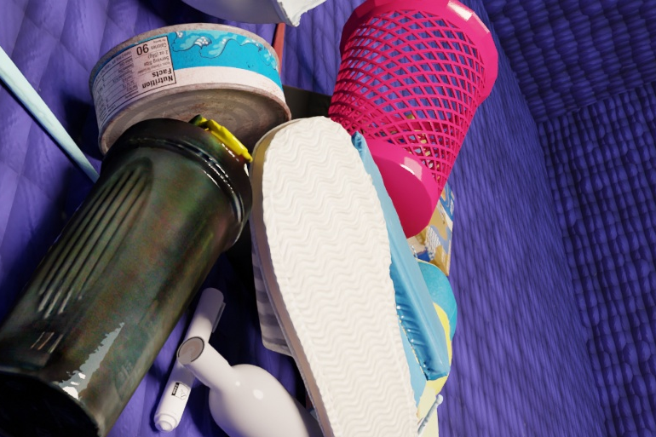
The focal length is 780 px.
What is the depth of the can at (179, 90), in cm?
53.4
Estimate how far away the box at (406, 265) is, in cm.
69.5
